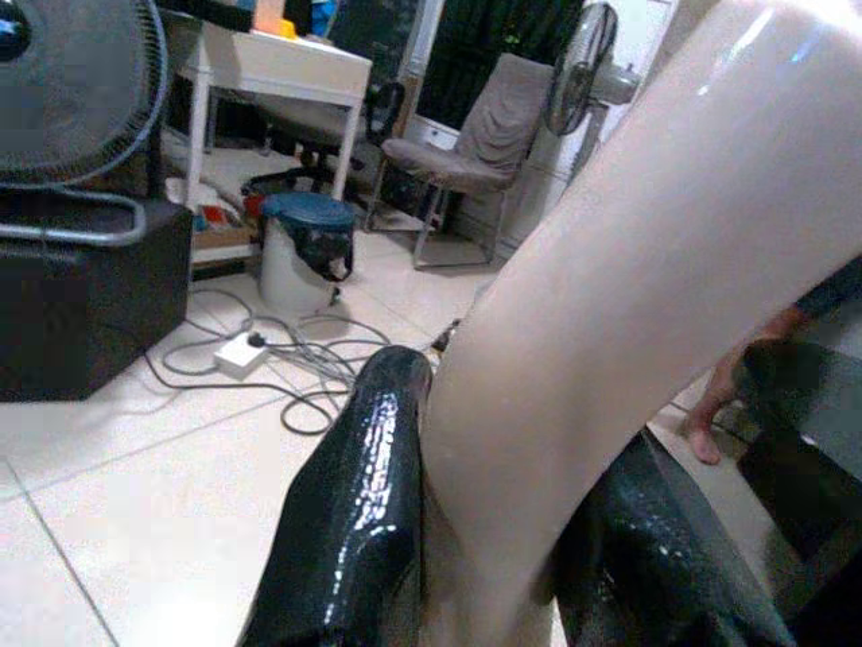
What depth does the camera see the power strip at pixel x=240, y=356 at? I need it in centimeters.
~114.9 cm
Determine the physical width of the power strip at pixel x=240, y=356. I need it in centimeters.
~11.1 cm
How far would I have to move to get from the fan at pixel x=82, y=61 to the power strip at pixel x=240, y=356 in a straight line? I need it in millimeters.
~587 mm
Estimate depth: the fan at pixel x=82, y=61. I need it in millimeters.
~806 mm
